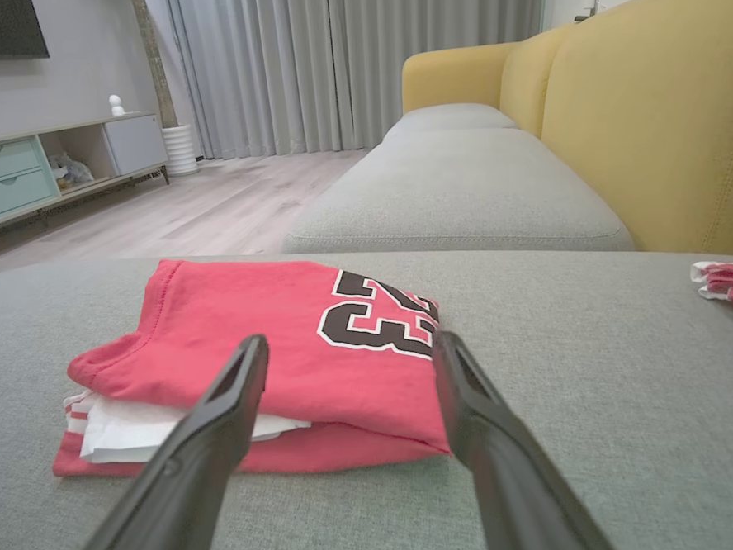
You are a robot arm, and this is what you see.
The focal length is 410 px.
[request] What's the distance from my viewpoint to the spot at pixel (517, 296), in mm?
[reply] Depth: 334 mm.
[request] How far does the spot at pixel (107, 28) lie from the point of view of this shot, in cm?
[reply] 282 cm from the camera.
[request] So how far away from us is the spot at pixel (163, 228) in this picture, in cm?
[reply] Roughly 199 cm.
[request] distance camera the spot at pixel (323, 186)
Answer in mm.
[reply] I'd estimate 2502 mm.
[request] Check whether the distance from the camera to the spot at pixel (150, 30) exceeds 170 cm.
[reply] yep
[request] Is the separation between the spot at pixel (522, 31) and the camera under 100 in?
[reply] nope
